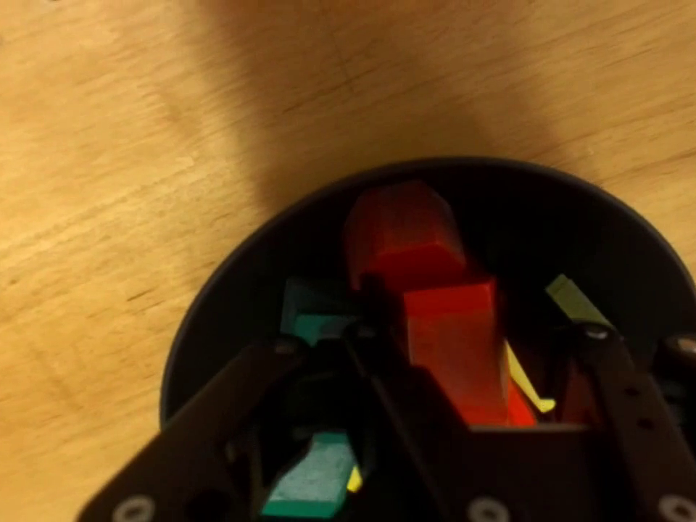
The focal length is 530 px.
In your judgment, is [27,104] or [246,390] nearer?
[246,390]

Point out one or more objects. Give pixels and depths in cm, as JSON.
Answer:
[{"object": "teal block", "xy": [314, 474], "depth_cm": 17.0}]

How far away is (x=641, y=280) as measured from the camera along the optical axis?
0.169 m

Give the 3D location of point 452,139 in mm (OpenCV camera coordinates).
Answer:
(39, -45, 198)

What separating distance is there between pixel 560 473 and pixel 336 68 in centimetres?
15.0

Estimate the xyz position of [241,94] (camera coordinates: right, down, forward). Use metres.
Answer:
(-0.038, -0.059, 0.190)

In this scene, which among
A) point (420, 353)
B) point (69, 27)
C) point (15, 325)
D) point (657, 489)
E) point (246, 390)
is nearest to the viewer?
point (657, 489)

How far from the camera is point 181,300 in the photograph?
8.57 inches

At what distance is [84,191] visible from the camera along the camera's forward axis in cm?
20.0

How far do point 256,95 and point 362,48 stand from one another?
0.041m

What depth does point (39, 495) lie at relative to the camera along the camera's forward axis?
0.820 ft

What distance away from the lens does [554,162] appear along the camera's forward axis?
0.203m

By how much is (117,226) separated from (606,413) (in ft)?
0.590

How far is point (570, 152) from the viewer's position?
0.202 m

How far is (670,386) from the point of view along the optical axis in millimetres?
114

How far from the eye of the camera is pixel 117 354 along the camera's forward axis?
0.739 feet

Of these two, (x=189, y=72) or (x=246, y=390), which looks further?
(x=189, y=72)

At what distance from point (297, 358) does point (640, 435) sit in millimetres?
65
